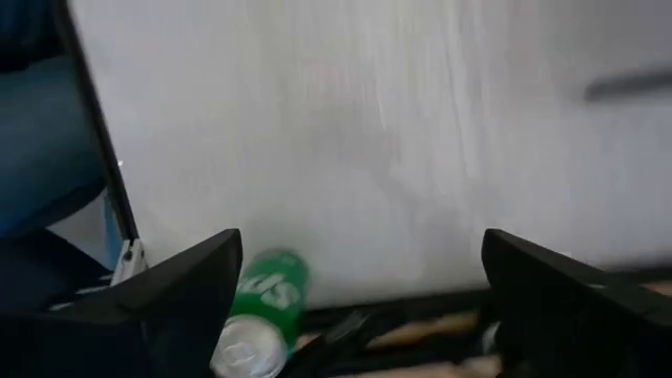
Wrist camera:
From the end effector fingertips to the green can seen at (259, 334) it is 16.6 centimetres.
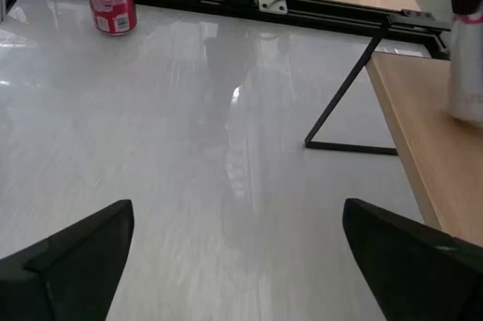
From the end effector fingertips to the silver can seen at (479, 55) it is 20.8 centimetres.
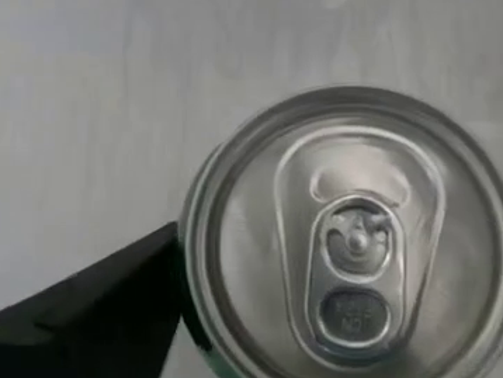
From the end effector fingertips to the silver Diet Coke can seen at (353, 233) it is 2.1 centimetres.
